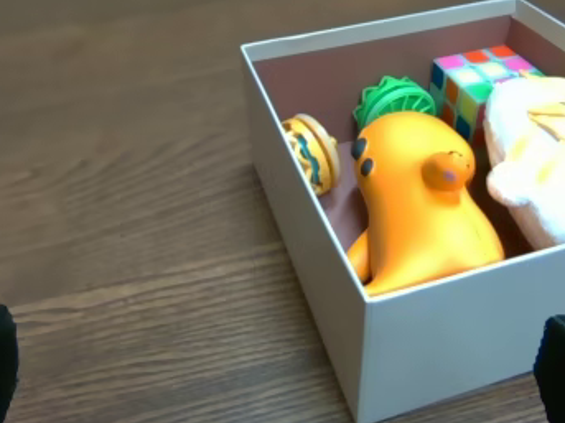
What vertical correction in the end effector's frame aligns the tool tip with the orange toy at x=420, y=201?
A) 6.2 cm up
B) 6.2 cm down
B

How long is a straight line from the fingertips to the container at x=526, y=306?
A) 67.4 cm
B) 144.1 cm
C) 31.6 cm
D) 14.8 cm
D

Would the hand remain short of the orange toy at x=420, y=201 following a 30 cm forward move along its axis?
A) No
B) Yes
A

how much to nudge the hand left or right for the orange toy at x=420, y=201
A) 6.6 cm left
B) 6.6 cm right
B

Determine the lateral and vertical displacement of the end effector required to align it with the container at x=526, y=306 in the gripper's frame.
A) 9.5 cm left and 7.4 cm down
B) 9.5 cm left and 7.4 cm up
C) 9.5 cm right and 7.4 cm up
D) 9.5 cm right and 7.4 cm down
D

